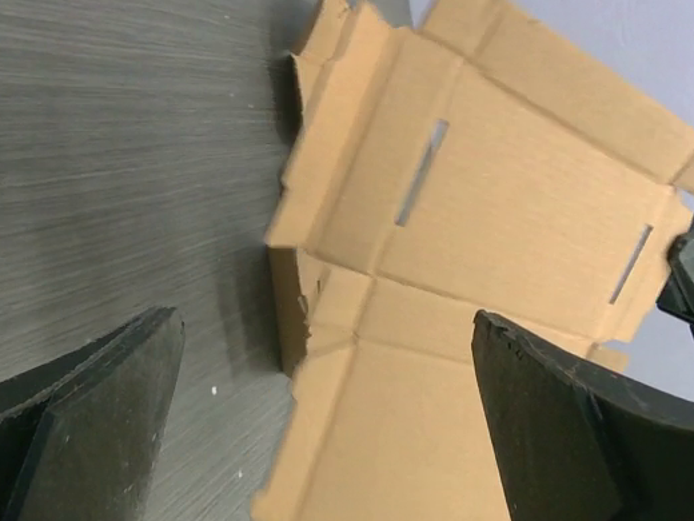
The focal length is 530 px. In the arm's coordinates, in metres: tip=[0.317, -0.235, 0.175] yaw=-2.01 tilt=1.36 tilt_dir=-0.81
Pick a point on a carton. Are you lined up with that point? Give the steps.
Carton: pixel (475, 167)
Spot straight below the gripper: (13, 347)
Error right in the image ≈ 0.057 m
Error up in the image ≈ 0.062 m
Image right, in the arm's axes = (cos(yaw), sin(yaw)) = (cos(-2.01), sin(-2.01)) = (-0.425, -0.905)
Image up, in the arm's axes = (-sin(yaw), cos(yaw)) = (0.905, -0.425)
Move = error right · image right + error up · image up = 0.057 · (-0.425, -0.905) + 0.062 · (0.905, -0.425) = (0.032, -0.078) m
Target = tip + move = (0.317, -0.235) + (0.032, -0.078) = (0.349, -0.313) m
Distance to move = √(0.032² + (-0.078)²) = 0.084 m
Lined up (within 0.02 m)? 0.084 ≥ 0.02, so no
